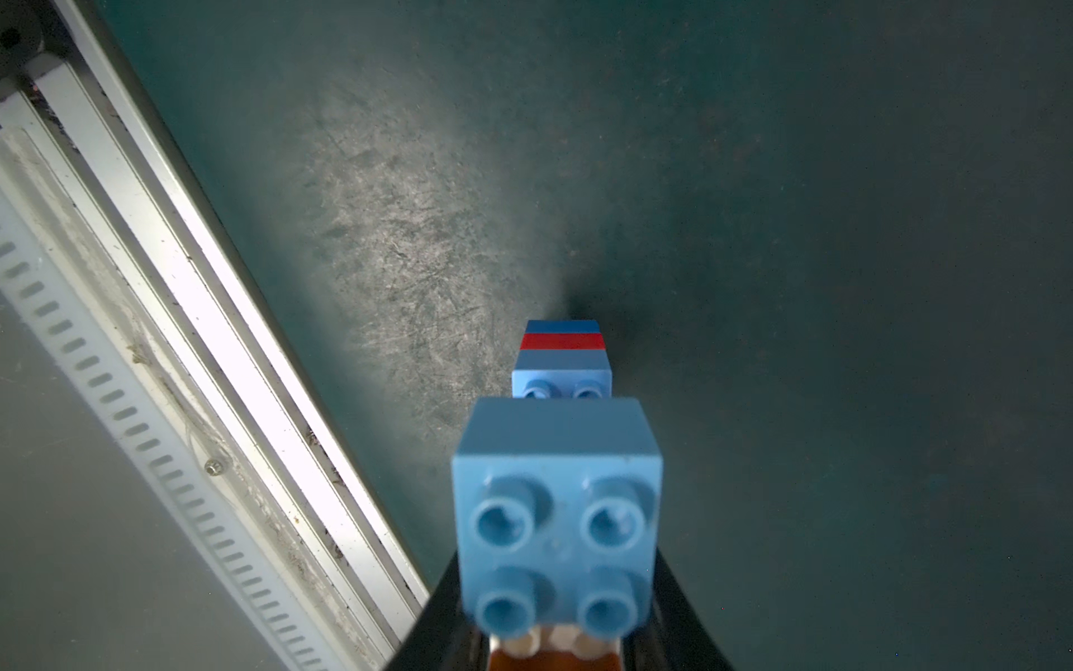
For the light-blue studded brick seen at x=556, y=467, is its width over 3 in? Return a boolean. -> False
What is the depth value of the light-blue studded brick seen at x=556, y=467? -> 5.7 cm.
